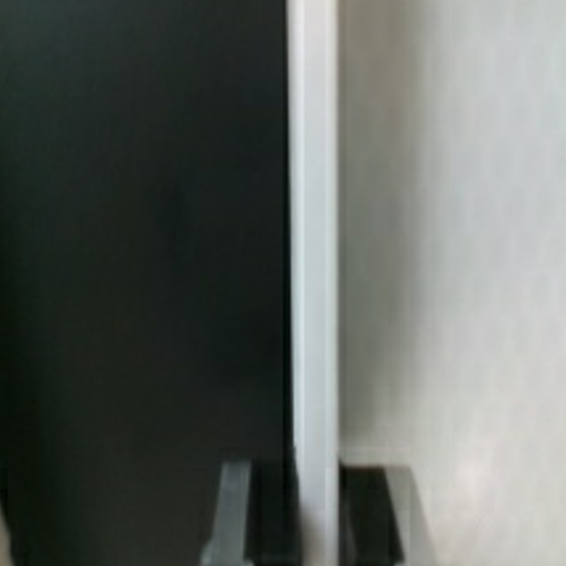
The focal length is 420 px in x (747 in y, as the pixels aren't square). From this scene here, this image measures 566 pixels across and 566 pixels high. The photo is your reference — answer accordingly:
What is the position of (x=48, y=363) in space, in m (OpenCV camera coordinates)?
(-0.059, 0.011, 0.107)

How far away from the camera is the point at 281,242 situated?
105 mm

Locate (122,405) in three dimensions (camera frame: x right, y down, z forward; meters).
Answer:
(-0.041, 0.018, 0.109)

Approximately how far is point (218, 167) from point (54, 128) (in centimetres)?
3.9

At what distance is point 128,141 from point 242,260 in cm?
3.1

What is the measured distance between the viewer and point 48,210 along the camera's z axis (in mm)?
102

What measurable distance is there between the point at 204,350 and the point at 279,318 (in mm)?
20

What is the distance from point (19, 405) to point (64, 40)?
53 millimetres

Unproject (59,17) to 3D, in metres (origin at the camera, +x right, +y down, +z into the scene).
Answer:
(-0.051, -0.034, 0.096)

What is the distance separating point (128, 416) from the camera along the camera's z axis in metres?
0.11

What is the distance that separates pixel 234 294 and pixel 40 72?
0.05 metres

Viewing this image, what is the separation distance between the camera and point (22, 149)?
10.0 cm

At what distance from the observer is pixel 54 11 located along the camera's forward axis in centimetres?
9.6

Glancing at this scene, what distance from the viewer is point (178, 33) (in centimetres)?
9.7

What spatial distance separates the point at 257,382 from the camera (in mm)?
109

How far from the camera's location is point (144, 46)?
9.7 centimetres

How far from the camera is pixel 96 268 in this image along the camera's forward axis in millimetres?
104

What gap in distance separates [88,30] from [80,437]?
57mm
